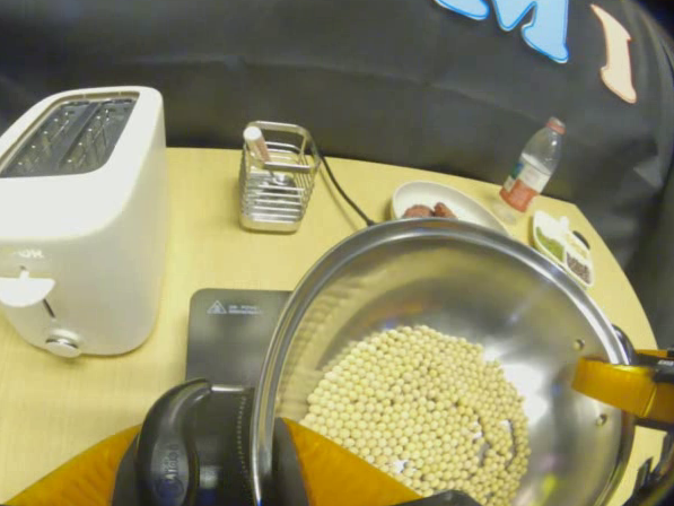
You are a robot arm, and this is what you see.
Input: How much farther from the camera is the spot at x=278, y=104 than the flat black induction cooktop near x=230, y=331?
Output: Approximately 222 millimetres
Input: How much farther from the camera is the spot at x=121, y=315 than the spot at x=89, y=190?
Output: Approximately 55 millimetres
Input: How much farther from the camera is the spot at x=419, y=406 than the spot at x=125, y=460?
Output: Approximately 133 millimetres
